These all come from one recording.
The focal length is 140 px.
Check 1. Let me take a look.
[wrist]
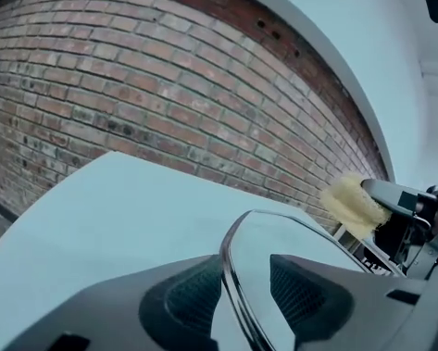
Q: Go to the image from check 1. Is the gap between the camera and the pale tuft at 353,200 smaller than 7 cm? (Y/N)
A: N
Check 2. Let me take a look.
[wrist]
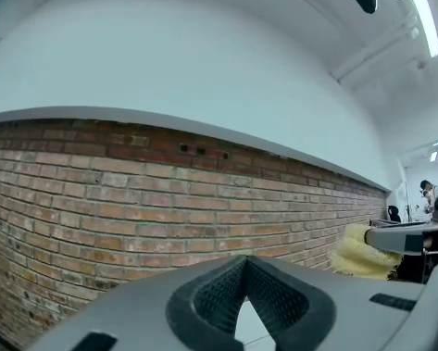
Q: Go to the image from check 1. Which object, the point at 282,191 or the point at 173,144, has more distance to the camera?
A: point at 282,191
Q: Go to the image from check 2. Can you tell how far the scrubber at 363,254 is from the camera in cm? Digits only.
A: 10.3
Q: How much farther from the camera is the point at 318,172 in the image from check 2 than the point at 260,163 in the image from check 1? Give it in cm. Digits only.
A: 26.1
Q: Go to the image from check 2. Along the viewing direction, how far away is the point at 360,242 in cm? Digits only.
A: 11.3
